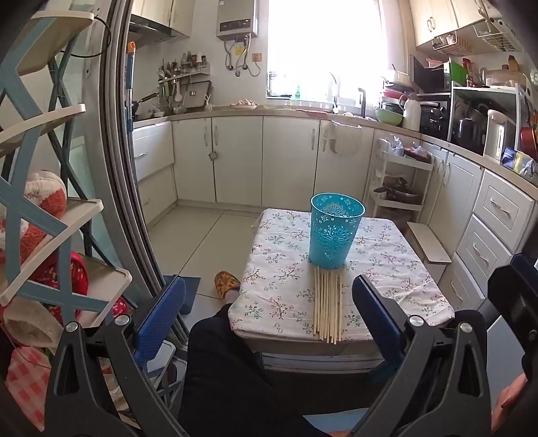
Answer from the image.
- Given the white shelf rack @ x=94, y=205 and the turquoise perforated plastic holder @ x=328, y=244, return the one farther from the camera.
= turquoise perforated plastic holder
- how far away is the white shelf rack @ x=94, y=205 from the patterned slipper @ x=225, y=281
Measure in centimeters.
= 76.1
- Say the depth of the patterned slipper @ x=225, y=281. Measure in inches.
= 36.8
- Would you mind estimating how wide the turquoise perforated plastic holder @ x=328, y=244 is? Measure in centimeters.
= 10.7
